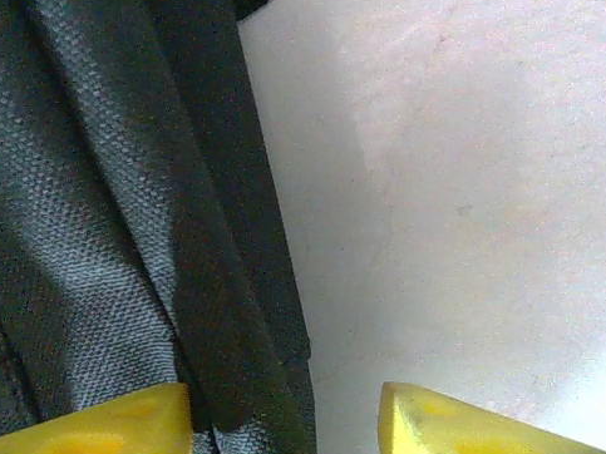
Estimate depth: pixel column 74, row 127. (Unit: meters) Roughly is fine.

About 0.09 meters

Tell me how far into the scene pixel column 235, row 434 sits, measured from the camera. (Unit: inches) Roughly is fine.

About 4 inches

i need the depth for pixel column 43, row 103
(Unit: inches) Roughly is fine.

About 3 inches

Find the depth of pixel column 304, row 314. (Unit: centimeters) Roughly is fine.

About 14 centimeters

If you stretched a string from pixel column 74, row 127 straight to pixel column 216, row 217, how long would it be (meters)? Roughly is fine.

About 0.03 meters

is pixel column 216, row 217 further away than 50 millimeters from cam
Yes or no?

Yes

